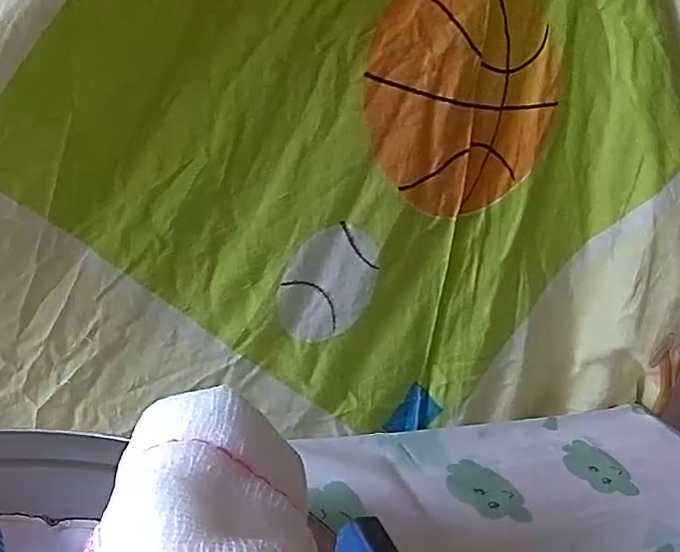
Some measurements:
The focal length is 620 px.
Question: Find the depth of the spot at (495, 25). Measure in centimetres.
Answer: 35.2 centimetres

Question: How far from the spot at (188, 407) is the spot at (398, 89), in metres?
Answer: 0.234 metres

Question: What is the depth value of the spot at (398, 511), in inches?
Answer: 12.2 inches

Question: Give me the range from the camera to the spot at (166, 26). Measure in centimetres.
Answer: 29.2 centimetres

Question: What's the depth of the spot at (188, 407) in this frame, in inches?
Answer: 7.2 inches

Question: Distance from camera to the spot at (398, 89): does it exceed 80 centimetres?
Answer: nope

